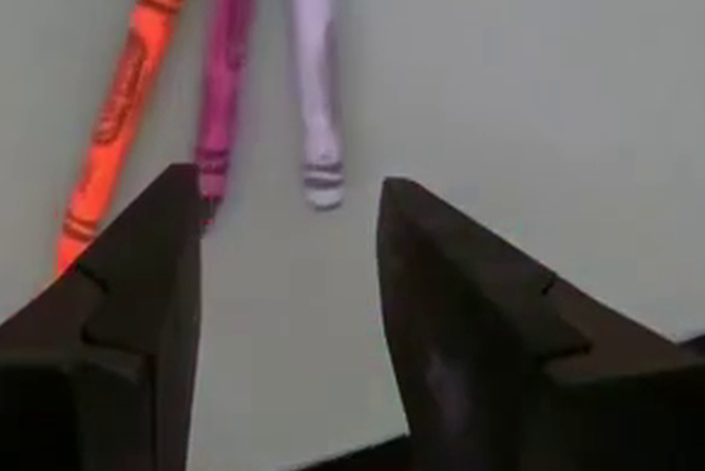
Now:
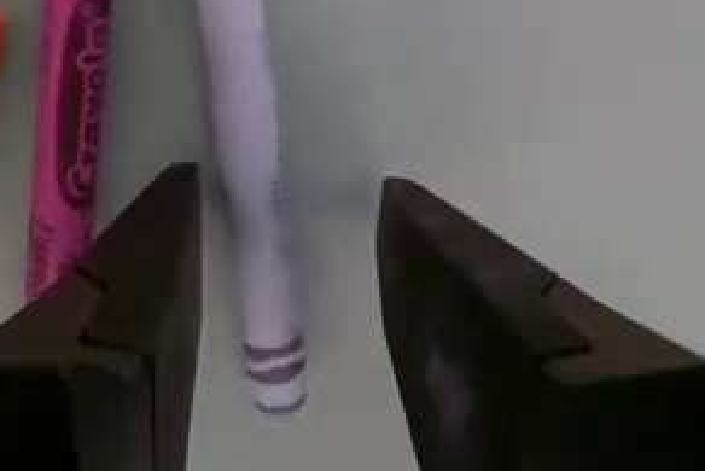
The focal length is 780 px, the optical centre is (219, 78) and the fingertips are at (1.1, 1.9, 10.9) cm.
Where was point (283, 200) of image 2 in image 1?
[331, 69]
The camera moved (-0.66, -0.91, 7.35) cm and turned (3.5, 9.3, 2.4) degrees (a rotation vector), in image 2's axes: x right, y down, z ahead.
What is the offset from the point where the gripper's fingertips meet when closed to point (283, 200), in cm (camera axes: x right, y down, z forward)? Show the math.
Same point in image 1: (331, 69)
Lens distortion: small
Corrected for the turn = (331, 69) rotated by (-3.5, -9.3, -2.4) degrees = (204, 115)
Disparity in y = 115 - 200 = -85 px
Pixels from centre = 115 - 78 = 37 px
Depth = (focal length * move down - pixels from centre * move ahead) / disparity = (780 * (-0.91) - 37 * 7.35) / (-85) = (-709.8 - 271.95) / (-85) = -981.75 / (-85) = 11.6 cm
Right of the camera = (x - centre x) * depth / focal length = (283 - 219) * 11.6 / 780 = 1.0 cm
Down from the camera = (y - centre y) * depth / focal length = (200 - 78) * 11.6 / 780 = 1.8 cm
Offset = (right, down, depth) - fingertips = (1.0, 1.8, 11.6) - (1.1, 1.9, 10.9) = (-0.1, -0.1, 0.7) cm
Would the fingertips close on that exact spot? maybe
